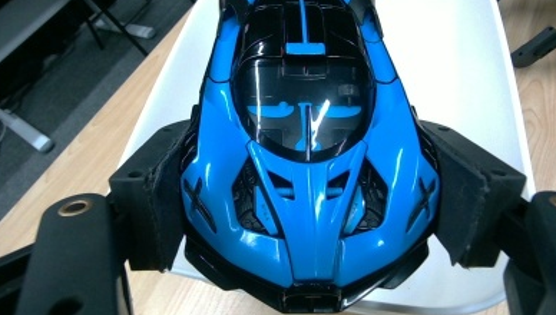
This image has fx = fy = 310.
What is the depth value of point (86, 62)?
1. 119 centimeters
2. 256 centimeters
3. 82 centimeters
4. 175 centimeters
4

the camera and point (70, 50) less than 100 centimeters apart?
1. No
2. Yes
1

Work out how far point (295, 42) is from the camera's viewpoint.
1. 14 centimeters
2. 9 centimeters
3. 21 centimeters
4. 6 centimeters
2

Please tell me the depth of point (13, 123) as seen from the camera.
1. 75 centimeters
2. 316 centimeters
3. 154 centimeters
4. 36 centimeters
3

What's the distance between point (86, 62) and point (525, 108)?
1. 61 centimeters
2. 368 centimeters
3. 111 centimeters
4. 202 centimeters
4

How far do you reckon point (436, 158) is from point (70, 50)?
1. 335 centimeters
2. 153 centimeters
3. 227 centimeters
3

